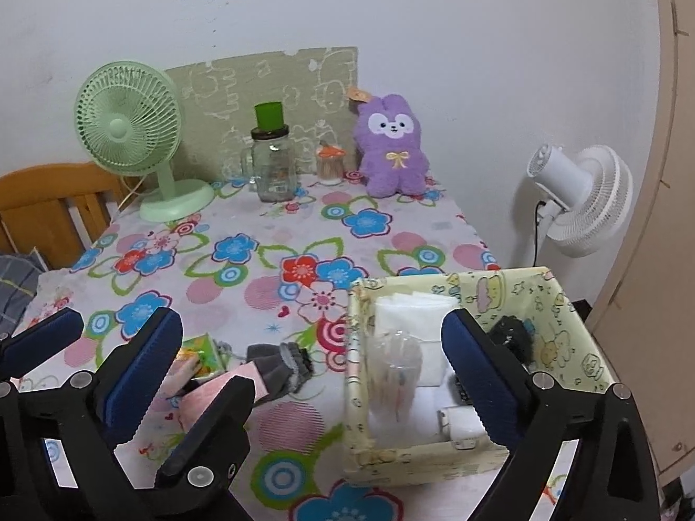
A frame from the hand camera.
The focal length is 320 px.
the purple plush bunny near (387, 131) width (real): 0.119 m
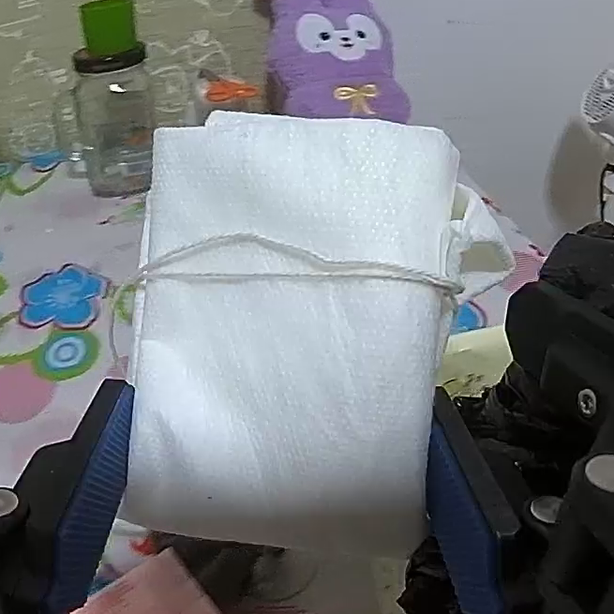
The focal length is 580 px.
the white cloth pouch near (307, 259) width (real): 0.063 m
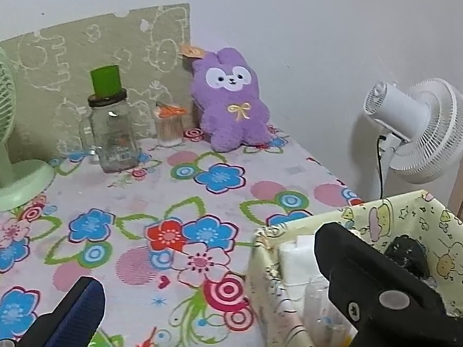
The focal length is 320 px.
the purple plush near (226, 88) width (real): 0.119 m
